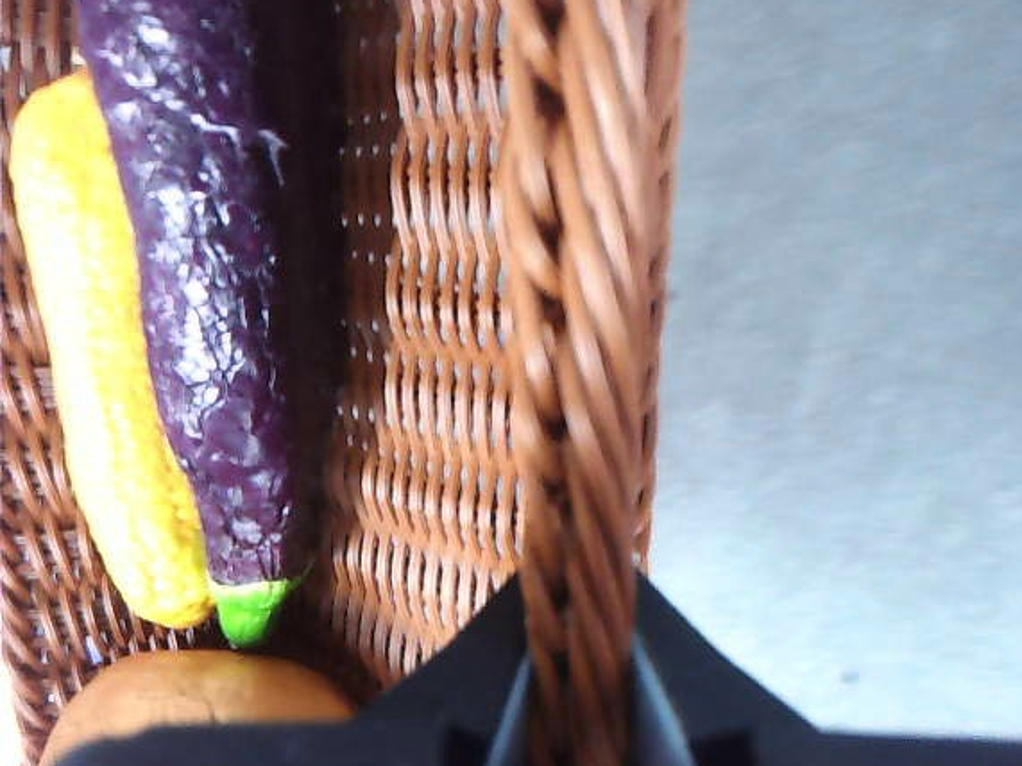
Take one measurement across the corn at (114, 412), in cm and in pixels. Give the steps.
True size ~ 12.6 cm
Edge pixels: (40, 90), (163, 624)
Size in pixels = sqrt((163 - 40)**2 + (624 - 90)**2) = 548 px
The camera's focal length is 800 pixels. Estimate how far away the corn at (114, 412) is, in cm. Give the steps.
Distance = focal length * true size / size in pixels = 800 * 12.6 / 548 = 18.4 cm
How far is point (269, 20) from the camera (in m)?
0.155
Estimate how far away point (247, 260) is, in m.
0.162
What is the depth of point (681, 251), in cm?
32.3
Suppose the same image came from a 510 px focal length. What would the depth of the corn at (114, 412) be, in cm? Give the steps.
Distance = focal length * true size / size in pixels = 510 * 12.6 / 548 = 11.7 cm
